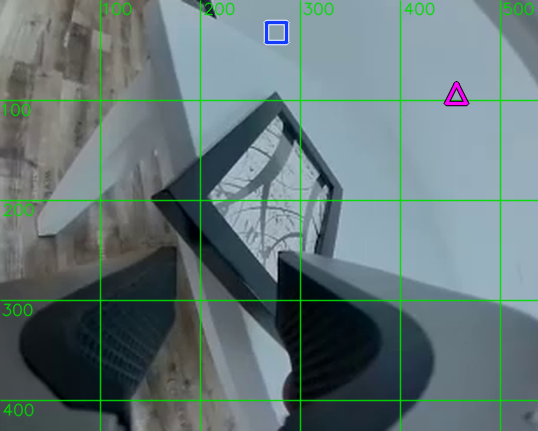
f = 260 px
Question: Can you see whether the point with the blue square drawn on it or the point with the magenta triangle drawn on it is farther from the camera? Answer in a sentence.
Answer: In terms of distance to the camera, between the point with the blue square drawn on it and the point with the magenta triangle drawn on it the larger belongs to the point with the blue square drawn on it.

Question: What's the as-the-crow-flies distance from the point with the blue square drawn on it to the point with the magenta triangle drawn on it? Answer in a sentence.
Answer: The distance of the point with the blue square drawn on it from the point with the magenta triangle drawn on it is about 93cm.

